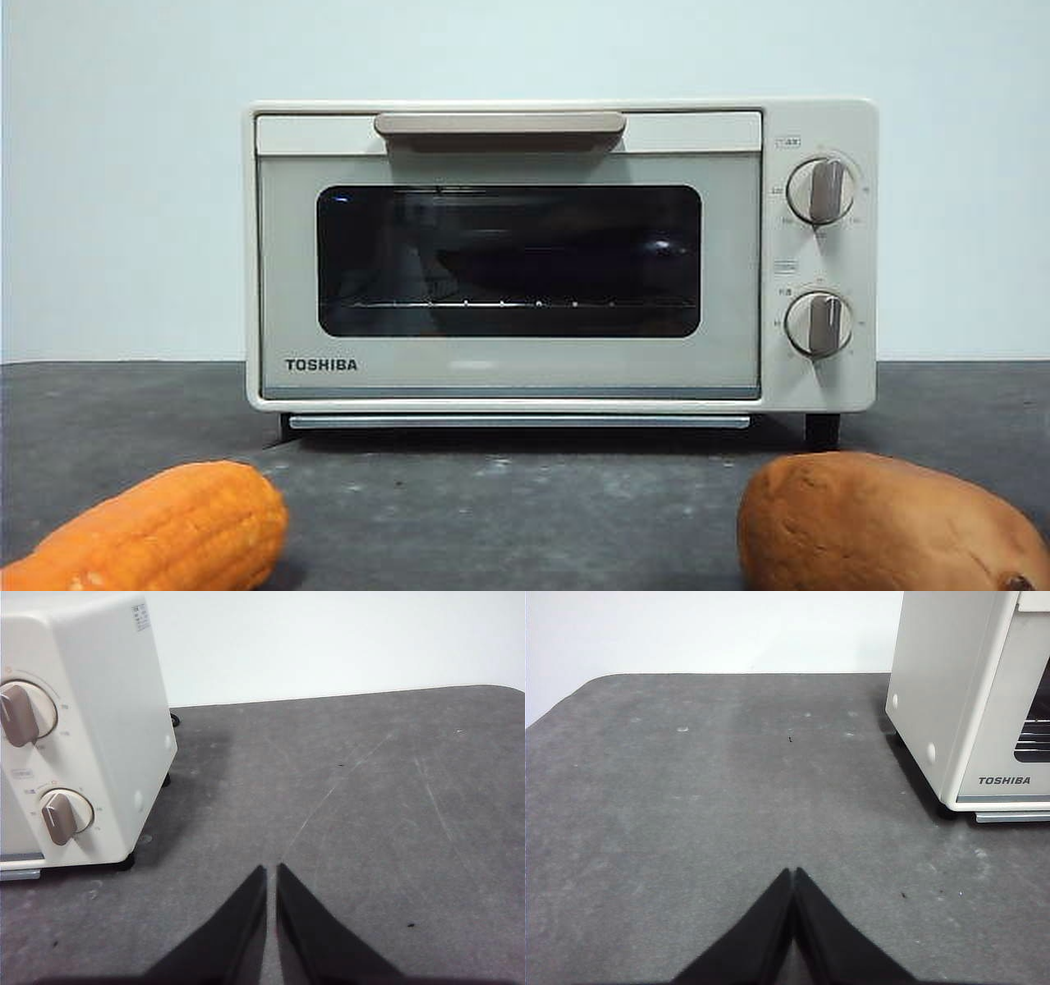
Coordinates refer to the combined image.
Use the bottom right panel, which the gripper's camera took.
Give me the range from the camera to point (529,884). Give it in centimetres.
Looks like 27.3 centimetres.
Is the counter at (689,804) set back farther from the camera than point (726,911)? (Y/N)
Y
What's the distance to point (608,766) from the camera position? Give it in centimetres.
Somewhere near 41.5 centimetres.
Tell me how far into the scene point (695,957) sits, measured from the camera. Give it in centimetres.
It's about 22.6 centimetres away.
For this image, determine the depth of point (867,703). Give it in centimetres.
The depth is 58.5 centimetres.
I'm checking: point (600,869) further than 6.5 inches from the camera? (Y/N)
Y
